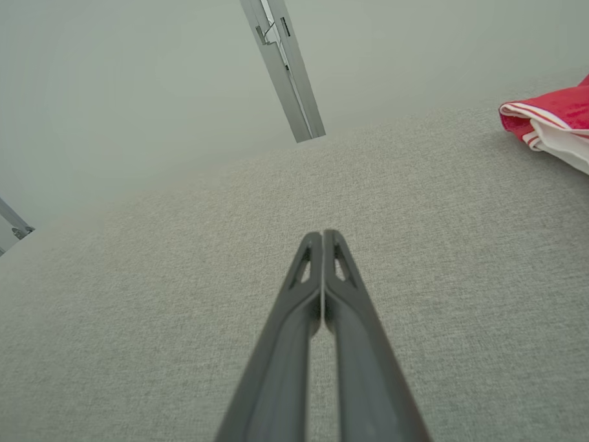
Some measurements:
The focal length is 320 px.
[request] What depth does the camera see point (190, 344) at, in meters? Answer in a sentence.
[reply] In camera coordinates, point (190, 344) has a depth of 0.228 m.
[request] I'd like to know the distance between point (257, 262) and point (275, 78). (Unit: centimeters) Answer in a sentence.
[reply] As the crow flies, point (257, 262) to point (275, 78) is 53.8 cm.
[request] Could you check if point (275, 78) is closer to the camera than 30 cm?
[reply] no
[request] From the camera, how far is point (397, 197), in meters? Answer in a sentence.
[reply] The distance between the lens and point (397, 197) is 0.264 m.
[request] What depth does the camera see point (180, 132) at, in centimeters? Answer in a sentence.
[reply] The distance between the lens and point (180, 132) is 78.9 cm.
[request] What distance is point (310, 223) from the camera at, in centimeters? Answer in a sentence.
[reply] The depth of point (310, 223) is 27.8 cm.
